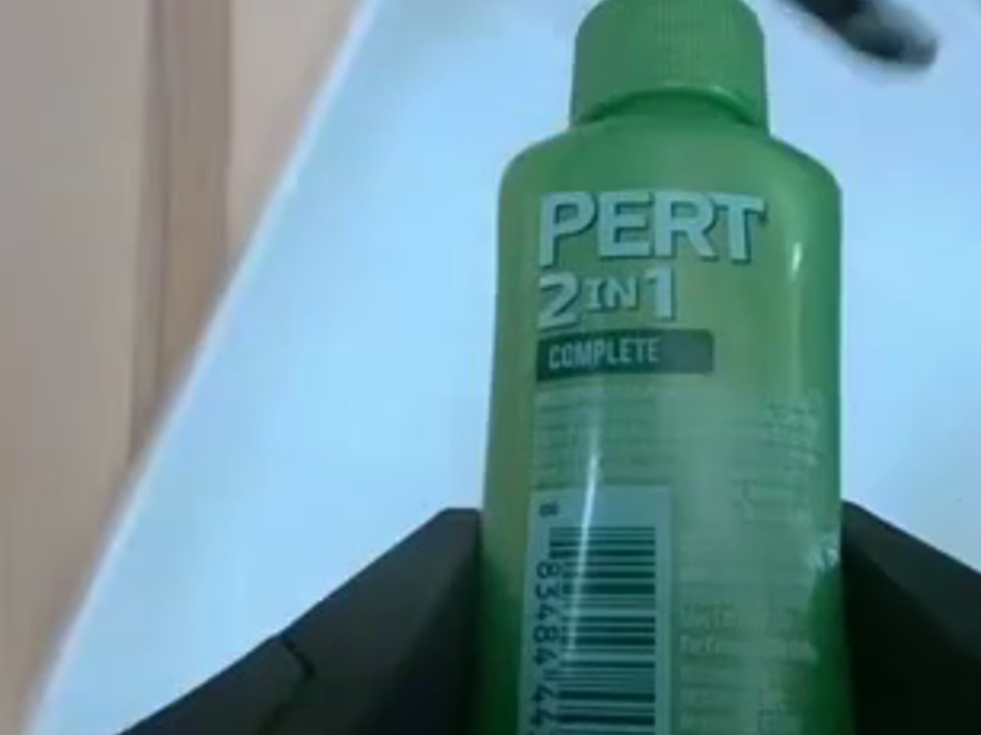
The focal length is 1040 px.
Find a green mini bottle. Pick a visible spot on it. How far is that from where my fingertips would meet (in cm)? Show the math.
Where the fingertips would meet: pixel (656, 550), depth ≈ 11.0 cm
Green mini bottle: pixel (656, 423), depth ≈ 8.8 cm
Forward = object depth - fingertip depth = 8.8 - 11.0 = -2.2 cm
Right of the fingertips ≈ -0.2 cm
Down from the fingertips ≈ -1.4 cm
Straight-line distance = sqrt(forward^2 + right^2 + down^2) = sqrt((-2.2)^2 + (-0.2)^2 + (-1.4)^2) = 2.6 cm
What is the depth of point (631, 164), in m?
0.09
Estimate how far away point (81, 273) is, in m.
0.19
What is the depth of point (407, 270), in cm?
21.9
